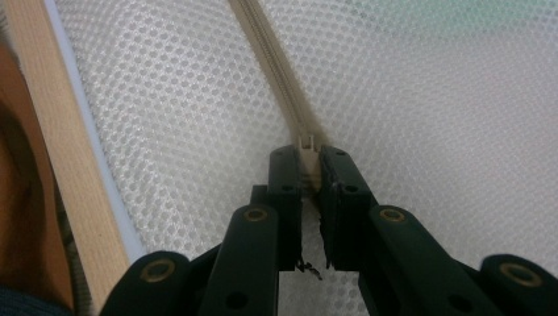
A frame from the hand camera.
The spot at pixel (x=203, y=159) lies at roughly 124 mm from the camera.
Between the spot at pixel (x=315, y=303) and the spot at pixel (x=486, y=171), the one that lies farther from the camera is the spot at pixel (x=486, y=171).
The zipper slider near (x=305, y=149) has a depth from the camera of 101 mm.
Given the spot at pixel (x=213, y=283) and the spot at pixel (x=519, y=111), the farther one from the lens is the spot at pixel (x=519, y=111).
